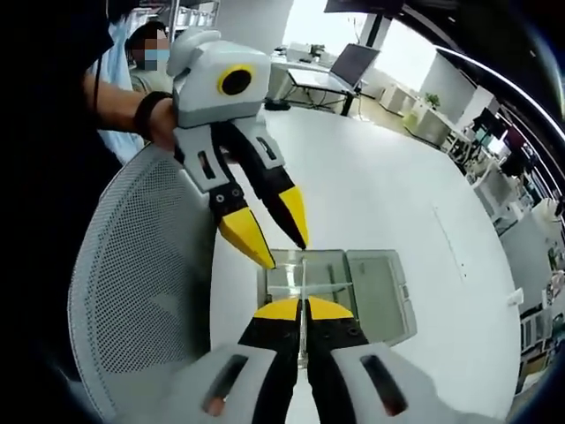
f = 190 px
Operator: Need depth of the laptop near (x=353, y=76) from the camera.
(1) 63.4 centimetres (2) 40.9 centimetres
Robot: 1
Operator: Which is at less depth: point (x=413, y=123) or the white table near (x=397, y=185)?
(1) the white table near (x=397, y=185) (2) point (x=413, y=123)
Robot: 1
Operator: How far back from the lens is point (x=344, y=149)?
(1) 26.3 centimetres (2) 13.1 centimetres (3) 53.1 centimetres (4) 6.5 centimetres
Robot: 3
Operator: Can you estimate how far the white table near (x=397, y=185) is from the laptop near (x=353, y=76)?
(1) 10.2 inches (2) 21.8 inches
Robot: 2
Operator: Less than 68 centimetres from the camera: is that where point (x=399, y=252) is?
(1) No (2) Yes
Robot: 2
